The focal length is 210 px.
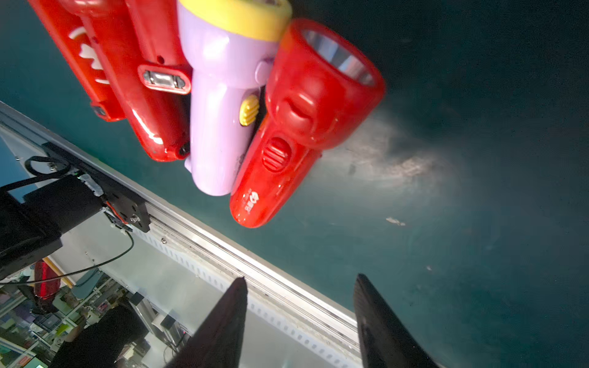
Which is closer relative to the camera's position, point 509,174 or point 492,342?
point 509,174

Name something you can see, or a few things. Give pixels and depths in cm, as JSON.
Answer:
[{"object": "end red flashlight", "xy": [286, 127], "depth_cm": 8.4}]

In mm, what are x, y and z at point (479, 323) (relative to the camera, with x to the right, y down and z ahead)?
(139, 101, 153)

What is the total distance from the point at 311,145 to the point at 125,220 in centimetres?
36.9

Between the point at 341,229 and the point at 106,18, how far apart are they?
0.184m

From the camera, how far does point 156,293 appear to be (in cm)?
51.3

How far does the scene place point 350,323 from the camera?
22.1 cm

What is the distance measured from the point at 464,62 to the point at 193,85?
0.126 m

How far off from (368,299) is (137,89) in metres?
0.159

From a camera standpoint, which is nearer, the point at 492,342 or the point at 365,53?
the point at 365,53

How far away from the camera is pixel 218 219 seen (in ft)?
0.746

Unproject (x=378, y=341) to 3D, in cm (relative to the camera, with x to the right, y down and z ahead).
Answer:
(3.0, 5.3, 7.1)

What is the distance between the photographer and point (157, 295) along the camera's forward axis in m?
0.520

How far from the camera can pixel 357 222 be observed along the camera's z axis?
153 mm

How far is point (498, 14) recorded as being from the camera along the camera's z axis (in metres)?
0.078

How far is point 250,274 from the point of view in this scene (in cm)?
26.0

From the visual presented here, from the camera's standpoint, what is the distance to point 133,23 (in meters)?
0.101

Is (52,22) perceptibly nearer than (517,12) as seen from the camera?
No
